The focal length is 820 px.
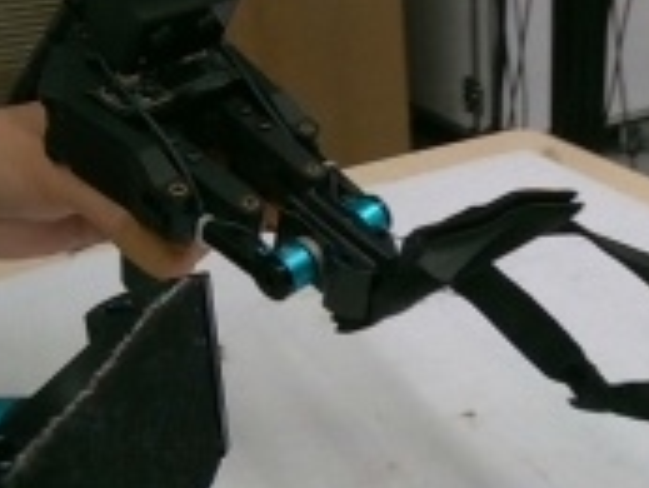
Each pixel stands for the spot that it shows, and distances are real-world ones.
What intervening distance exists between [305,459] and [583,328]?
0.175m

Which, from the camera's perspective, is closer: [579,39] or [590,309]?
[590,309]

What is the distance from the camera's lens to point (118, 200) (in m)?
0.285

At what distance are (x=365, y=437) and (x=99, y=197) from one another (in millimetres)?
169

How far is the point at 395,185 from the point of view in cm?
66.8

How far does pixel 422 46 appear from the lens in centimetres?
251.0

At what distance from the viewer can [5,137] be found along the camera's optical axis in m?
0.306

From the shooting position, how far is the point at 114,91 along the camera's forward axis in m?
0.281

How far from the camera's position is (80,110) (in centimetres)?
27.6

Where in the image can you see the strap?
(560,320)

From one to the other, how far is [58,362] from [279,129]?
251mm

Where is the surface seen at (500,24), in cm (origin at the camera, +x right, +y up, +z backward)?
(31.2, 38.7, -142.1)

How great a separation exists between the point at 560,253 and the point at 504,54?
0.936 meters

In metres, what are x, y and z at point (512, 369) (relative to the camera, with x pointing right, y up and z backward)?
(0.099, -0.066, -0.417)

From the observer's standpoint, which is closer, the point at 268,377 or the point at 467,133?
the point at 268,377

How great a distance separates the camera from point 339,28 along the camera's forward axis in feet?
6.747

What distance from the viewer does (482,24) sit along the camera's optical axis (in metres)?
2.224

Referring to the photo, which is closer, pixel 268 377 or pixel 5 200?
pixel 5 200
